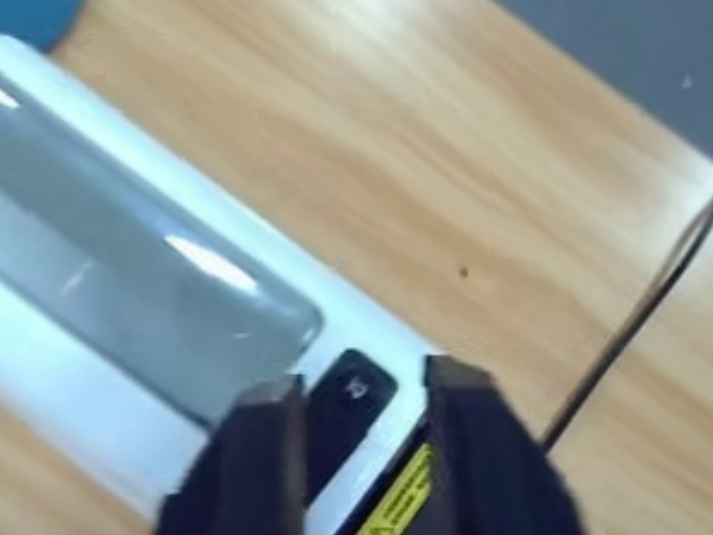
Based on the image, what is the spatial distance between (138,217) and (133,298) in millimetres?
26

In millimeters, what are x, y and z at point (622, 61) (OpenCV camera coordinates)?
(547, -414, 1579)

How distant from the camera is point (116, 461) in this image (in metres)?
0.213

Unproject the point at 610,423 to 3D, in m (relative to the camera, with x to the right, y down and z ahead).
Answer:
(0.162, 0.098, 0.443)

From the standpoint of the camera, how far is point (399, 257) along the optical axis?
0.472 m

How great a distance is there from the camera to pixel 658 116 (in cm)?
153.7

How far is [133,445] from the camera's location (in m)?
0.205

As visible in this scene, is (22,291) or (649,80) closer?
(22,291)

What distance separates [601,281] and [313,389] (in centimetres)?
33.2

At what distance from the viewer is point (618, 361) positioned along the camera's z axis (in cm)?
46.1

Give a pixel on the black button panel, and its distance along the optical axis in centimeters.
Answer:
[346, 392], 20.3 centimeters

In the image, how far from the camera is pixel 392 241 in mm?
476

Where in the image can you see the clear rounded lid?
(58, 205)

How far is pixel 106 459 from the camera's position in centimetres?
21.7

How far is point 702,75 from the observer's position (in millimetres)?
1593

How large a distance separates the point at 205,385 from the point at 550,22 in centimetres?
154.7

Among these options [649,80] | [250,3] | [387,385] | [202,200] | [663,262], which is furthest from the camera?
[649,80]

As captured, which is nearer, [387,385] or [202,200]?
[387,385]

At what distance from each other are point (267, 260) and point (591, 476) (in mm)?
298
